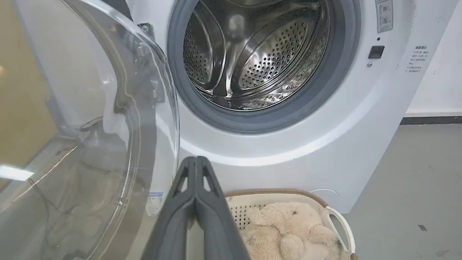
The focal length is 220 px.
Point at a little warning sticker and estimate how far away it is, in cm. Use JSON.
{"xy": [420, 53], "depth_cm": 36.4}
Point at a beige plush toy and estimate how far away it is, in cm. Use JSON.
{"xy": [289, 240], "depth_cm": 48.1}
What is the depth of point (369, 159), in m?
0.514
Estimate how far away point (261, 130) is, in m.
0.498
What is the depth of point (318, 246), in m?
0.471
